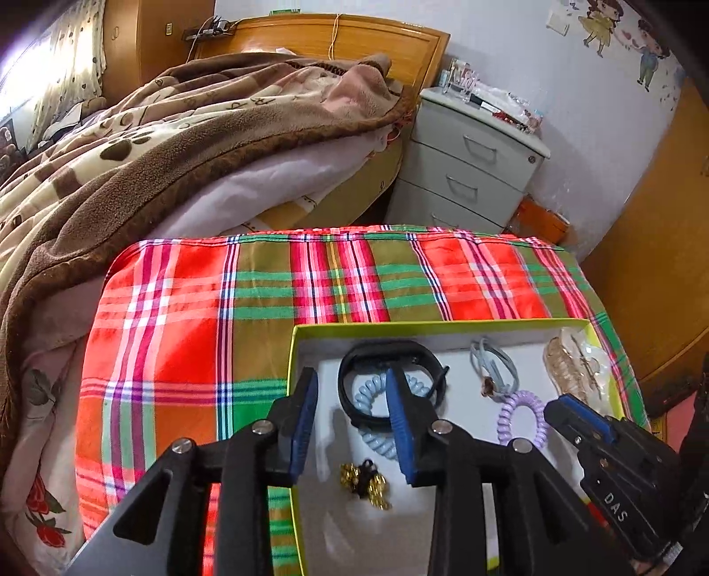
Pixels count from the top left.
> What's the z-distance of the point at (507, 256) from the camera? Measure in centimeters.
25.8
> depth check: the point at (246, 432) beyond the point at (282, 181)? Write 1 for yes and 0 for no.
0
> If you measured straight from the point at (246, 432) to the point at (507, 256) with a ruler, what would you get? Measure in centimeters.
28.9
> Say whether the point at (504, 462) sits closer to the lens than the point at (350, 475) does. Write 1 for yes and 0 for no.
1
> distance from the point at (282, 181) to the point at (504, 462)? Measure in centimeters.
41.0
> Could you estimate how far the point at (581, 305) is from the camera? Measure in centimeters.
25.2
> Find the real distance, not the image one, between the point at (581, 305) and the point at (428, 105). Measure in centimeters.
63.9
